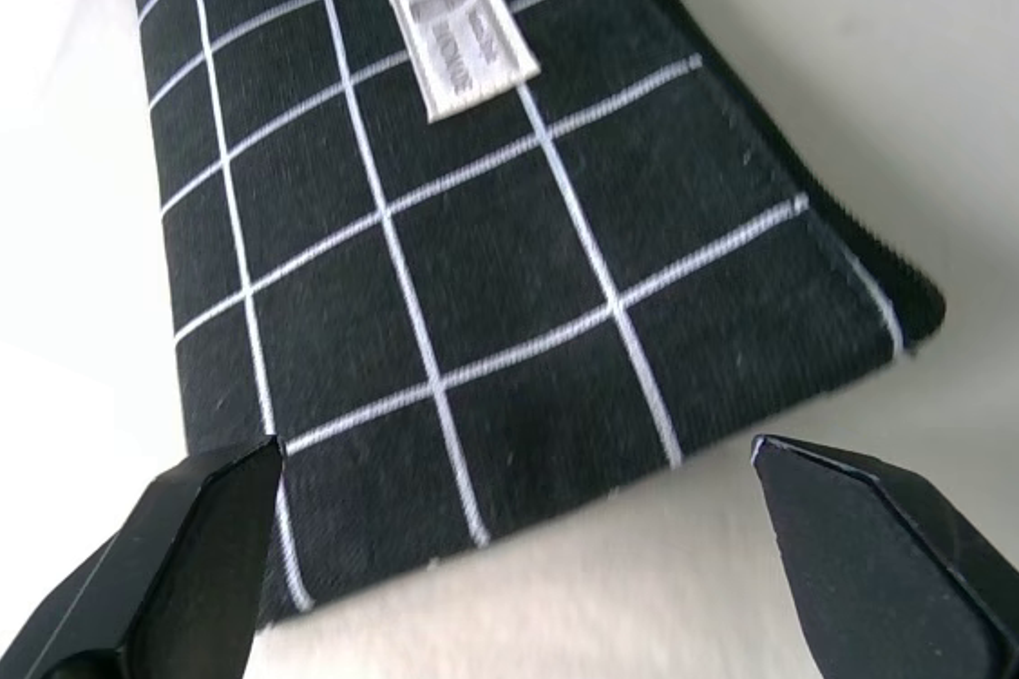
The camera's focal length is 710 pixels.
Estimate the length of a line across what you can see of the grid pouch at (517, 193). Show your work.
True size: about 12.7 cm
Opposite edges: (174, 319), (757, 106)
Apparent size = sqrt((757 - 174)^2 + (319 - 106)^2) = 621 px
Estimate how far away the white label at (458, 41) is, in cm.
15.3
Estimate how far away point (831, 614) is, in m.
0.08
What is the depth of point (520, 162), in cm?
13.6
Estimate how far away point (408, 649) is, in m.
0.13
